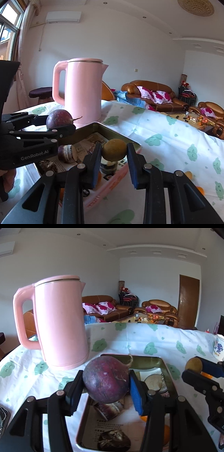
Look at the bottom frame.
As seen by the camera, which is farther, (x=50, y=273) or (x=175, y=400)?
(x=50, y=273)

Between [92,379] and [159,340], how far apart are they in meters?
0.352

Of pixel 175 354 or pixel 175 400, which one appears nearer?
pixel 175 400

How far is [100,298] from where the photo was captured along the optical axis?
10.155 feet

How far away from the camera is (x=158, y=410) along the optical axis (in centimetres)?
5.4

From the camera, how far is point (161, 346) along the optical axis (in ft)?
1.179

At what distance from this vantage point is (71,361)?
0.248 meters

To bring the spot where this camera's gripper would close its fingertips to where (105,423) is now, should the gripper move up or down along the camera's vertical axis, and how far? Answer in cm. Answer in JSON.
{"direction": "down", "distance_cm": 9.0}

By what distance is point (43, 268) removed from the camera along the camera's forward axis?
155.7 cm

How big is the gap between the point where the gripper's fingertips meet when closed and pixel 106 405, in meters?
0.051

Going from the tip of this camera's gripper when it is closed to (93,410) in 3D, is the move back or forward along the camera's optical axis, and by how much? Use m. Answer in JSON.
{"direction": "forward", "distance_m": 0.020}

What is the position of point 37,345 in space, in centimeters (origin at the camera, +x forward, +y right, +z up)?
(22.5, -19.4, -1.1)

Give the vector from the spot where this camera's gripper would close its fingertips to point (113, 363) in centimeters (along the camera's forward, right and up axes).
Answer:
(-3.0, 0.9, 1.9)

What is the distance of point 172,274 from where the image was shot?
3.031 metres

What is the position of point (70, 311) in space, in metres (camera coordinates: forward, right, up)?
(0.216, -0.092, 0.065)

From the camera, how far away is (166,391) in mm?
173

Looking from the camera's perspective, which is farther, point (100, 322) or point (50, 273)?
point (50, 273)

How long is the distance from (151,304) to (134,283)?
1.223 meters

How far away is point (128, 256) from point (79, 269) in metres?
2.598

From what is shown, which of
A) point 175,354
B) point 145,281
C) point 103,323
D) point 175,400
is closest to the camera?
point 175,400

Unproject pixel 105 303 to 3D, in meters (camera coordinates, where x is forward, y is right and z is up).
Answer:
(2.951, -0.179, 1.061)

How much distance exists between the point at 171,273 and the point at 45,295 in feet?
15.000

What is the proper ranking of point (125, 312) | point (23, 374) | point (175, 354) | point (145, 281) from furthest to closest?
point (145, 281) > point (125, 312) > point (175, 354) > point (23, 374)

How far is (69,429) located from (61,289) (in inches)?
10.22

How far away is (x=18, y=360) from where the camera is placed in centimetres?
22.1

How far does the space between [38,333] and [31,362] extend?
0.115 m

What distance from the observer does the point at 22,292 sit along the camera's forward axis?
0.152 m
